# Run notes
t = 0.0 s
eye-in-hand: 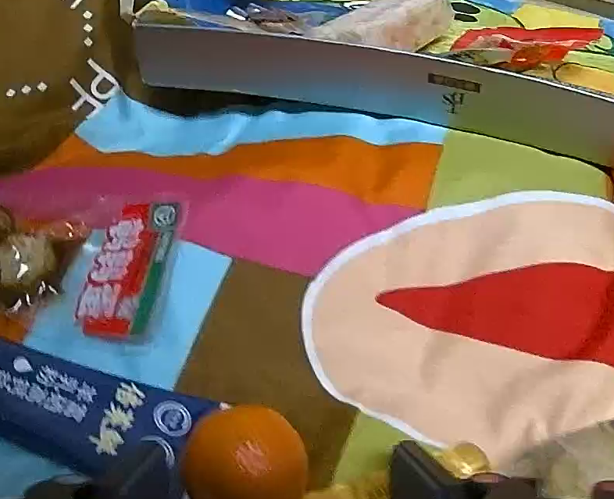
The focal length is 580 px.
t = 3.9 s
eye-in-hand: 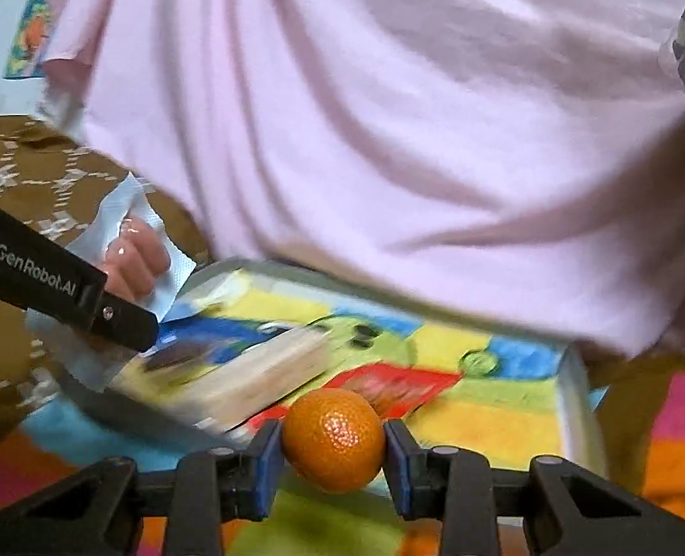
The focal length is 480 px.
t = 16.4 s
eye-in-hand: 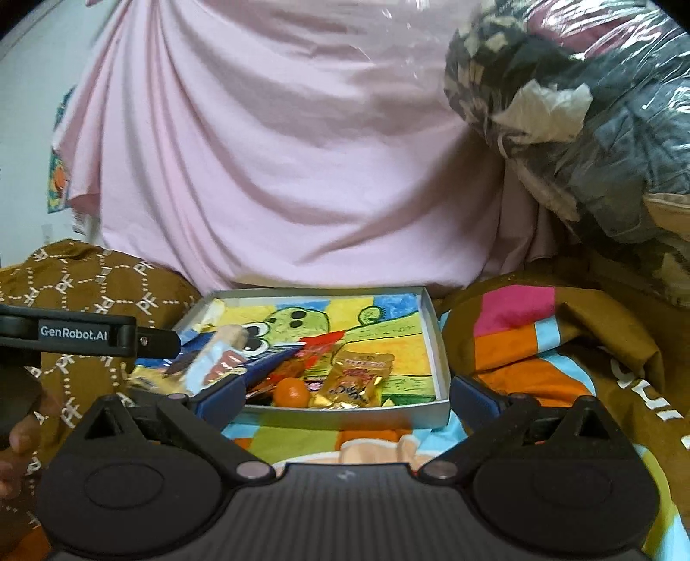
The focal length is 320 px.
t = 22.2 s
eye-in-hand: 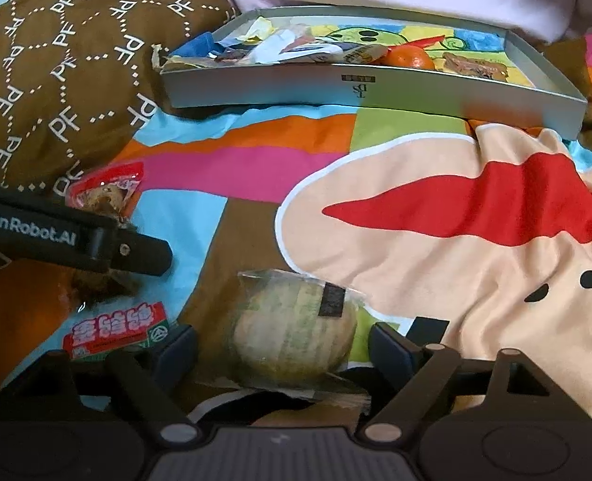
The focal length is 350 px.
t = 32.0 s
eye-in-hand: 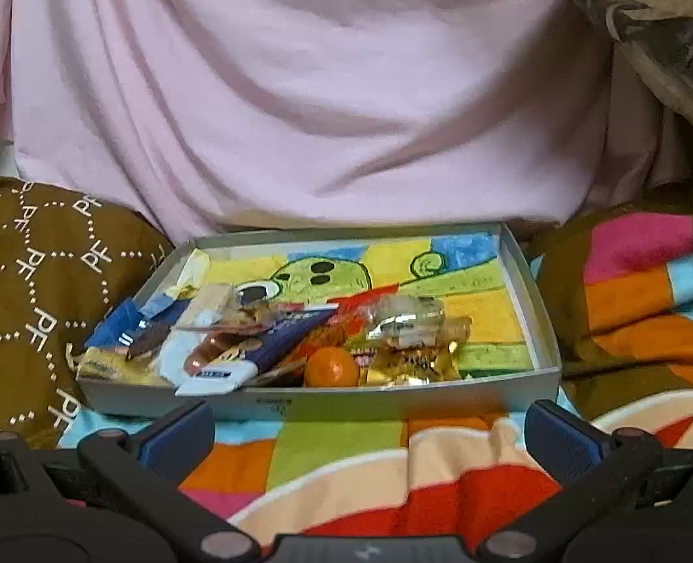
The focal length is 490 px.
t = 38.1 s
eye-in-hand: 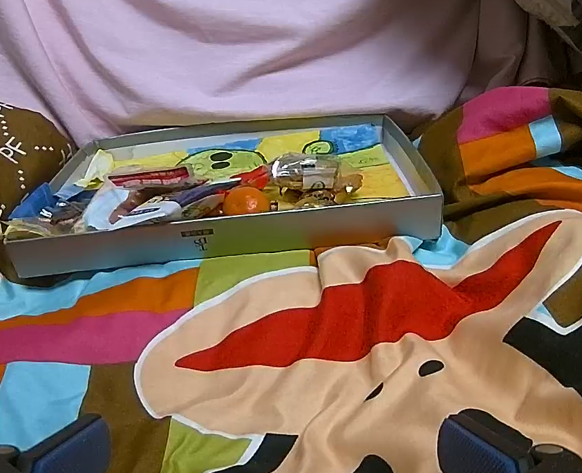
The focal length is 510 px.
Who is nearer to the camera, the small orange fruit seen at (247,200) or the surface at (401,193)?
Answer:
The small orange fruit seen at (247,200)
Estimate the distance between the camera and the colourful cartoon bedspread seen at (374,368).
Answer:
About 28.3 cm
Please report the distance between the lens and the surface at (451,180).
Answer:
About 40.8 cm
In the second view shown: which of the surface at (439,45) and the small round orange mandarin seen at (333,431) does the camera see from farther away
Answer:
The surface at (439,45)
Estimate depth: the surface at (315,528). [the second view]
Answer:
About 22.0 cm
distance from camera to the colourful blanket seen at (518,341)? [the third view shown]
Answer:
About 27.7 cm
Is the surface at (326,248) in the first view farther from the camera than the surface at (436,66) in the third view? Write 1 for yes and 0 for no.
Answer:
0
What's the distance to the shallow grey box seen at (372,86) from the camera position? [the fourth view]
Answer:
About 22.4 cm
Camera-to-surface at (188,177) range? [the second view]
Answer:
About 49.6 cm
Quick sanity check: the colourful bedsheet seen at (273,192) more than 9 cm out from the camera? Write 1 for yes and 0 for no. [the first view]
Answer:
1
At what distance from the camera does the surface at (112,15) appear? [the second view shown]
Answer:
About 50.5 cm
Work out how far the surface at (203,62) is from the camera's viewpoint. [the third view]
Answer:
About 43.4 cm
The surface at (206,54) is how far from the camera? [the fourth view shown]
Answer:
About 30.7 cm
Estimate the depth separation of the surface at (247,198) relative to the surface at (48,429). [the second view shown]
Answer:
About 20.5 cm
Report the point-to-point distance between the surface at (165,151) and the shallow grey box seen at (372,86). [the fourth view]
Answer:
About 15.6 cm
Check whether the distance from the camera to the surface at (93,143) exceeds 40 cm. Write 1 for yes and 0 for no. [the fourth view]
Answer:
0
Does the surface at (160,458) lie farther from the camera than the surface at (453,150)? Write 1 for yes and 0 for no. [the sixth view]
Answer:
0
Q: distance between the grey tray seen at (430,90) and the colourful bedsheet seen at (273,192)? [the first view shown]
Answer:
About 8.7 cm
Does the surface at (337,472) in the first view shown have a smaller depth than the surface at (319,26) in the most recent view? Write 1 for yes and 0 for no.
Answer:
1
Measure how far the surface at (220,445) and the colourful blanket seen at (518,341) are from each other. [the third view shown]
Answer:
About 28.9 cm
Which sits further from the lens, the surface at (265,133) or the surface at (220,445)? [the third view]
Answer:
The surface at (265,133)
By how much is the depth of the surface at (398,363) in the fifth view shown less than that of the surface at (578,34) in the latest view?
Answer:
13.7 cm
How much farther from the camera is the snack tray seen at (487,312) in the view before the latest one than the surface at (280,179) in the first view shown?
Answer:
16.0 cm
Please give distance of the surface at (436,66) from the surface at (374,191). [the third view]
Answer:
About 24.8 cm
